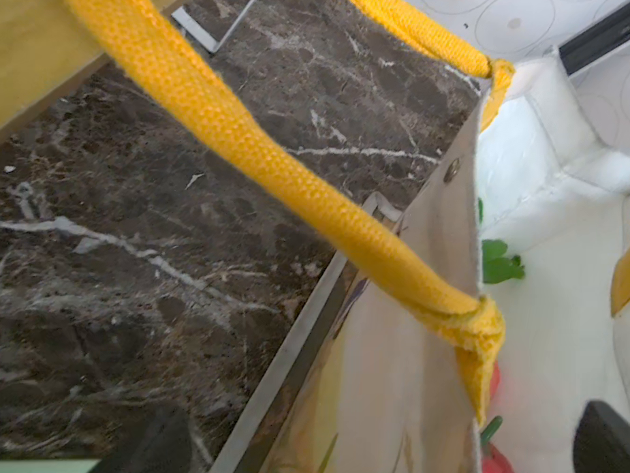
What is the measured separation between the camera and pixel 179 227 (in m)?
0.321

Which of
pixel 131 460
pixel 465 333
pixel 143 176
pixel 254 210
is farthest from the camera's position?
pixel 254 210

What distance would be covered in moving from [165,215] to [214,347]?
0.086m

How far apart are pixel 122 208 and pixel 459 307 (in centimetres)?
23.8

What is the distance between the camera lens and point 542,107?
26.9 centimetres

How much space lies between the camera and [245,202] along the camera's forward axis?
354mm

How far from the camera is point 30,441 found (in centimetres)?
25.2

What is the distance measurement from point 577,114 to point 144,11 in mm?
252

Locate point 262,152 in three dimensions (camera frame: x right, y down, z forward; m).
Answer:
(-0.012, -0.020, 0.116)

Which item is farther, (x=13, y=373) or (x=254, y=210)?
(x=254, y=210)

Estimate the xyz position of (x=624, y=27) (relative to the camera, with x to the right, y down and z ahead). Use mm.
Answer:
(399, -250, 513)

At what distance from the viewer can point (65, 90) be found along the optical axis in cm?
14.0

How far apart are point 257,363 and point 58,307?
120mm

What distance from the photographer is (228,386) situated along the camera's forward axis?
12.25 inches

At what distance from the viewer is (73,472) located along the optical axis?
0.249 m

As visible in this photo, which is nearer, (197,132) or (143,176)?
(197,132)

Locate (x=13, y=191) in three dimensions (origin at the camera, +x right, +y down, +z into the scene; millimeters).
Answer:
(-162, -25, 274)

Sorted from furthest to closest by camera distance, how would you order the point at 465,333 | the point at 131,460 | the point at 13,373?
the point at 13,373, the point at 465,333, the point at 131,460

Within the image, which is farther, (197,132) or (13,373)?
(13,373)

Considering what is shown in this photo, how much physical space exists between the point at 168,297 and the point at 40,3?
0.192 meters

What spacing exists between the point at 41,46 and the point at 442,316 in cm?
13.5

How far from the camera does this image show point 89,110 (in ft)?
1.010

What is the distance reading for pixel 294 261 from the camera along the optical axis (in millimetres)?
364
